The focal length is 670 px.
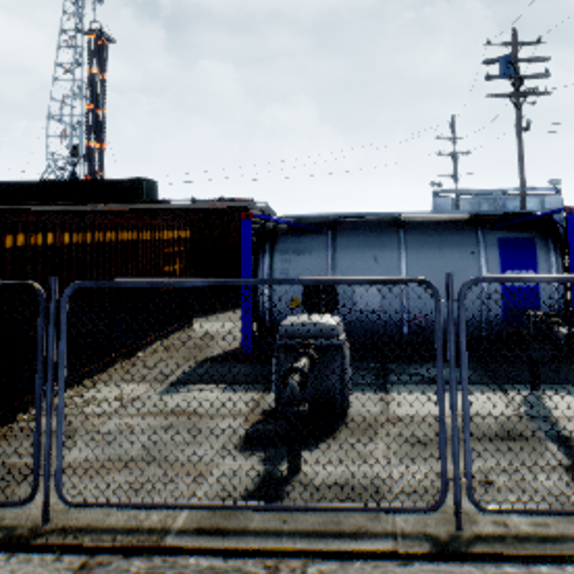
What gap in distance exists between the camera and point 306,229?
14.3 m

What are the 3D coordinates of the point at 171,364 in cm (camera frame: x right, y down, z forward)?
(-227, 135, 1411)

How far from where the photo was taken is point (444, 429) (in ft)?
20.7

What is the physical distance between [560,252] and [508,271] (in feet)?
3.72

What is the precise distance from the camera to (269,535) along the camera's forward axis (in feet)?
21.0

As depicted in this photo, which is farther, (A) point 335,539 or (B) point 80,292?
(B) point 80,292

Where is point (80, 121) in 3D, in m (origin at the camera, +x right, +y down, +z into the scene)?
(-23.58, -19.49, 75.04)

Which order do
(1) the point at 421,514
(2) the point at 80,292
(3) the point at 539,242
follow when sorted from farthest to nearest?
(3) the point at 539,242, (2) the point at 80,292, (1) the point at 421,514

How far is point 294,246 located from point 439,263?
305 cm

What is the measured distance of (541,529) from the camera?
249 inches

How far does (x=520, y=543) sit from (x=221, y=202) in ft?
68.1

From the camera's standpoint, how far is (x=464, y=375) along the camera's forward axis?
622 centimetres

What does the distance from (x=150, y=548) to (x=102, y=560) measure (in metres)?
1.36

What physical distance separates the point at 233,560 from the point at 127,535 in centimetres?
200

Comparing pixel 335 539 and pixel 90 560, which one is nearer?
pixel 90 560

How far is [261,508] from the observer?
6578 mm

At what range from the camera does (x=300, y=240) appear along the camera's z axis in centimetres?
1424

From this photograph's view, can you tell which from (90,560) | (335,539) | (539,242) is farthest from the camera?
(539,242)

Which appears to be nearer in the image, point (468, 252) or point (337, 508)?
point (337, 508)

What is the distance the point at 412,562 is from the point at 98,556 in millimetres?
2072

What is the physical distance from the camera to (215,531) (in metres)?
6.54

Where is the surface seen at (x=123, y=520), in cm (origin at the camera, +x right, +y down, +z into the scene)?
(-147, 202, 683)

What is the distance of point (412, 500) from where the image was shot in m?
6.42
